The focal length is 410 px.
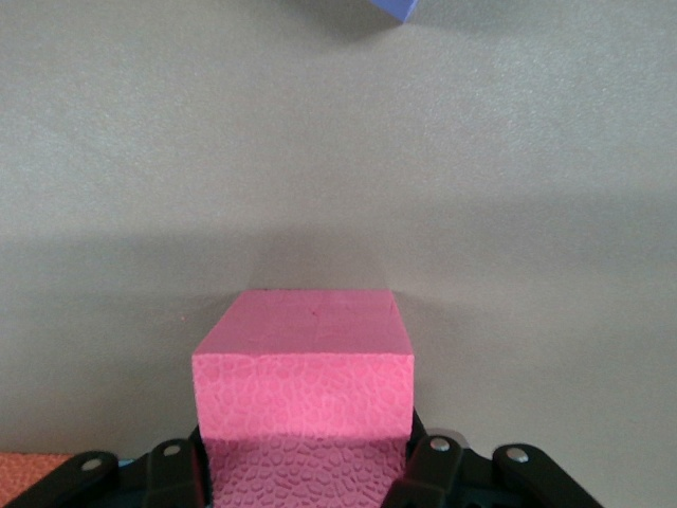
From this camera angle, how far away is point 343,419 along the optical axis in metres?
0.109

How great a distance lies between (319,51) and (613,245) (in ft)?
0.445

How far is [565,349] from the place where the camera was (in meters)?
0.169

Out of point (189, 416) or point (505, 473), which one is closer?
point (505, 473)

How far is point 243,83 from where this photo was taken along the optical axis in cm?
15.1

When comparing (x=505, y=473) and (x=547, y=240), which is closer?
(x=505, y=473)

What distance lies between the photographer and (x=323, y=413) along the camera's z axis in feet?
0.356

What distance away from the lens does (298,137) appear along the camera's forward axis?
0.507 feet

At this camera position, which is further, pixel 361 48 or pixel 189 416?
pixel 189 416

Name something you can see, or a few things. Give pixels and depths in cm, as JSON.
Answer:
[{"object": "red block", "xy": [305, 394], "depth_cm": 10.8}]

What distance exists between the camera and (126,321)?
17.0cm

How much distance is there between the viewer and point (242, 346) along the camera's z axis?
4.34 inches

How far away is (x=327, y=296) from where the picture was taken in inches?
6.10

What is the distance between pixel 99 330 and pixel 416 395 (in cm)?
13.6

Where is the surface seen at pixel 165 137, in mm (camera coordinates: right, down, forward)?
(-67, -45, 156)

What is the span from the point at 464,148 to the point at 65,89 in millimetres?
154

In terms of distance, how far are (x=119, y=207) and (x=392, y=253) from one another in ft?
0.361

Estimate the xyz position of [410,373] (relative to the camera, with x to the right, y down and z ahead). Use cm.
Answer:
(1.8, 3.1, 10.8)
